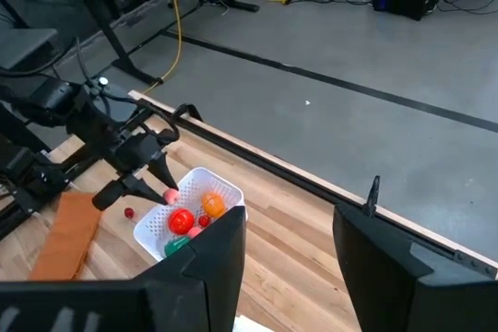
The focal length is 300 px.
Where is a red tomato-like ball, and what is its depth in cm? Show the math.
Location: (182, 217)
Endpoints: (181, 208), (181, 234)
Span in pixels = 234 − 208 = 26 px
Actual span ≈ 5.3 cm
Depth = focal length × actual span ÷ span in pixels = 300 × 5.3 ÷ 26 = 61.2 cm
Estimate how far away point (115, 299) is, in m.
0.035
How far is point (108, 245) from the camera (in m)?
0.665
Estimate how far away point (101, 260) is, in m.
0.645
